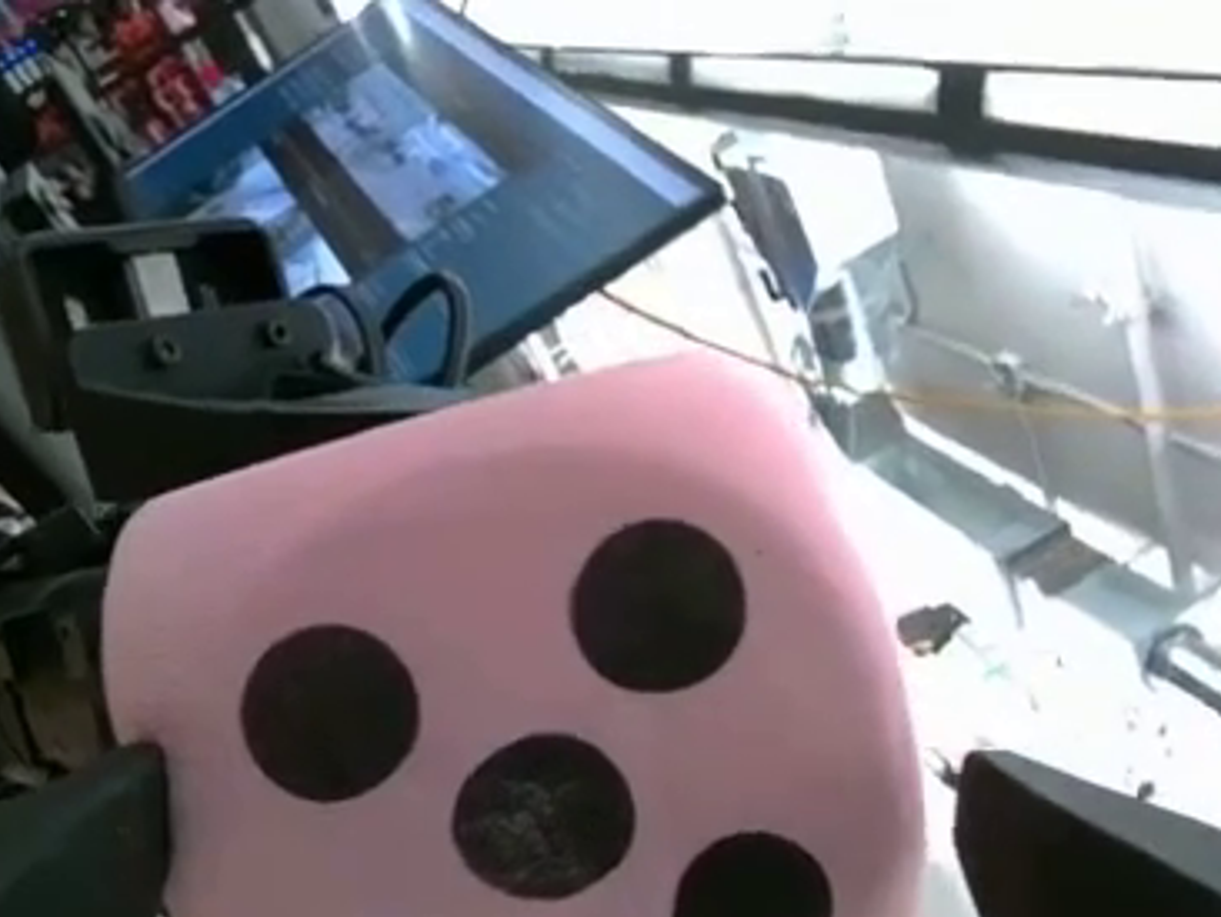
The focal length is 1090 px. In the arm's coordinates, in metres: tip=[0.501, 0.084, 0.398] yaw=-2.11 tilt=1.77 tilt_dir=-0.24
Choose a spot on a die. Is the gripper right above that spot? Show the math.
Die: pixel (505, 661)
Where the gripper would land: (577, 789)
Gap right in the image ≈ -0.015 m
Gap up in the image ≈ -0.003 m
Image right, in the arm's axes = (cos(yaw), sin(yaw)) = (cos(-2.11), sin(-2.11)) = (-0.513, -0.858)
Image up, in the arm's axes = (-sin(yaw), cos(yaw)) = (0.858, -0.513)
Move = gap right * image right + gap up * image up = -0.015 * (-0.513, -0.858) + (-0.003) * (0.858, -0.513) = (0.005, 0.014) m
Target = tip + move = (0.501, 0.084) + (0.005, 0.014) = (0.506, 0.098) m
Length of the move = sqrt(0.005^2 + 0.014^2) = 0.015 m
Lined up (within 0.02 m)? 0.015 < 0.02, so yes
